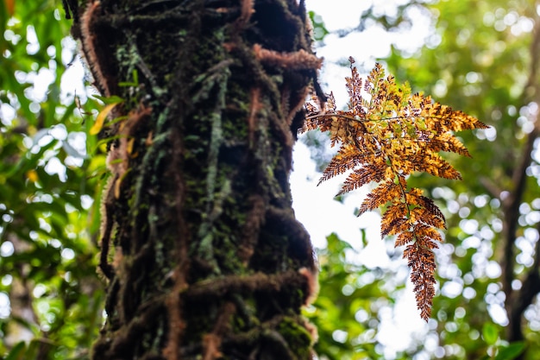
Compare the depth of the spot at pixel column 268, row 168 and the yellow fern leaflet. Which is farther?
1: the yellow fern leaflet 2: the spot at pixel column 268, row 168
1

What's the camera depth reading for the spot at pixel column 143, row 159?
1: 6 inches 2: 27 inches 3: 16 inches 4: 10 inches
2

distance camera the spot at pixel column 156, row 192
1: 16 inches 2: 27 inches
2

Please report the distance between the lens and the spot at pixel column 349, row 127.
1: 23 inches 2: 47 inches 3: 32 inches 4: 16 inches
3

